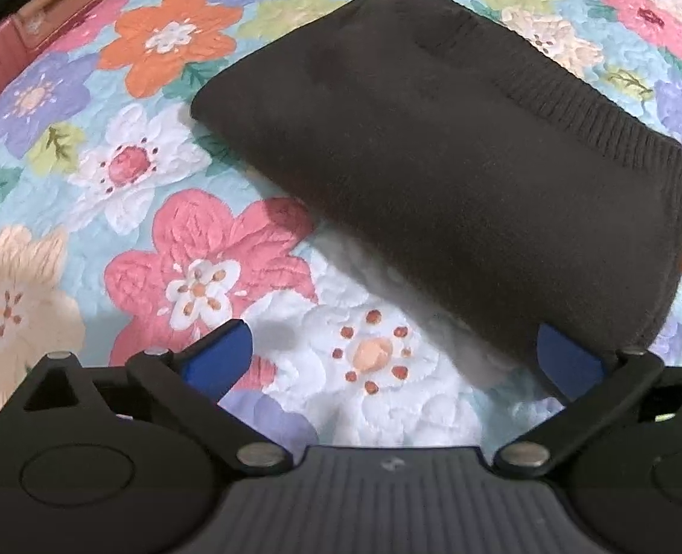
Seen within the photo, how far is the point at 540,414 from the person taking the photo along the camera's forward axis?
0.847 ft

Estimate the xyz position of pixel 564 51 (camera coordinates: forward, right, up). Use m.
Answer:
(0.418, 0.245, 0.249)

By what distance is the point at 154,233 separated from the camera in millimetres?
318

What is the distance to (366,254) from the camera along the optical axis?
30.7cm

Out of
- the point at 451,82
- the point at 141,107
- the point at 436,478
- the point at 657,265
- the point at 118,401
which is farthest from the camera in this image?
the point at 141,107

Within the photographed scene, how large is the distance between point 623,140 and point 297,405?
299 mm

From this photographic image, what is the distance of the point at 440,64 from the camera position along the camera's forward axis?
1.024ft

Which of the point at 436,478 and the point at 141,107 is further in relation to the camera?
the point at 141,107

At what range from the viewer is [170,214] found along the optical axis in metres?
0.32

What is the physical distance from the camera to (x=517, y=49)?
323mm

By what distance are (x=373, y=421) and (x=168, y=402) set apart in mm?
195

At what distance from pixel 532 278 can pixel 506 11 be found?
0.39 meters

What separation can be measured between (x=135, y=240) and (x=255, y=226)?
0.310 ft

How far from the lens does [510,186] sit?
0.25 meters

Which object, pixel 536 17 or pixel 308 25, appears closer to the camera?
pixel 308 25

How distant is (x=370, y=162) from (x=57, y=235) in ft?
0.85

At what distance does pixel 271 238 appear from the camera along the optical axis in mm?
315

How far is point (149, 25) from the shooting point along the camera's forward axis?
431mm

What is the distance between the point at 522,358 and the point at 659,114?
347mm

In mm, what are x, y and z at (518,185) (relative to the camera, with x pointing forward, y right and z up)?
(251, 104, 53)

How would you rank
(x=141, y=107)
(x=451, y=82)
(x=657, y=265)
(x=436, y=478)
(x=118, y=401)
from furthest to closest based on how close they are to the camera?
(x=141, y=107), (x=451, y=82), (x=657, y=265), (x=118, y=401), (x=436, y=478)

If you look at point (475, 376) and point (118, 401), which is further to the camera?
point (475, 376)

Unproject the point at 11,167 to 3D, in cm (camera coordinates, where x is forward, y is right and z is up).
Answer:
(35.1, -32.7, 9.7)
